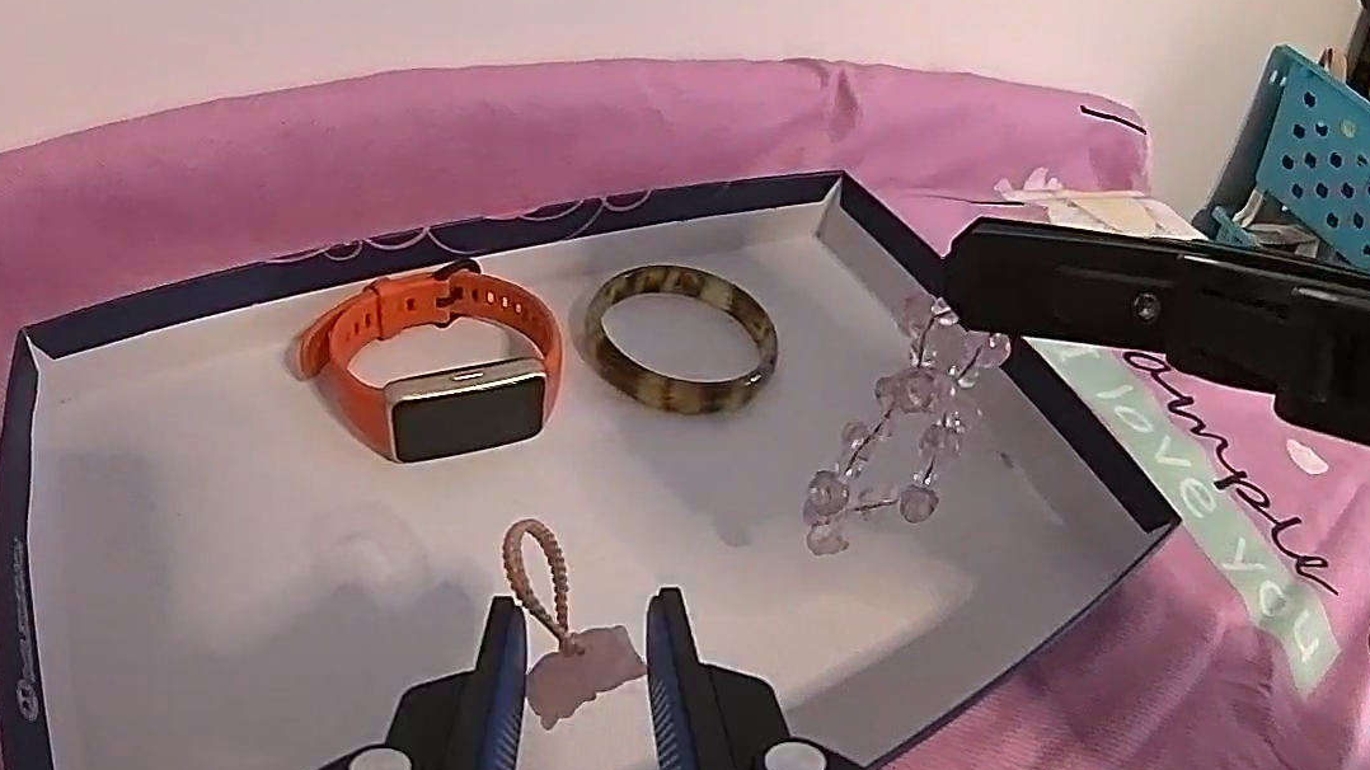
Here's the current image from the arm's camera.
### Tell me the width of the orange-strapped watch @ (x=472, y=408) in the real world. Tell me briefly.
The orange-strapped watch @ (x=472, y=408) has a width of 6.8 centimeters.

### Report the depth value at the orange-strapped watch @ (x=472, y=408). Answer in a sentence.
Judging by eye, the orange-strapped watch @ (x=472, y=408) is 19.9 centimeters from the camera.

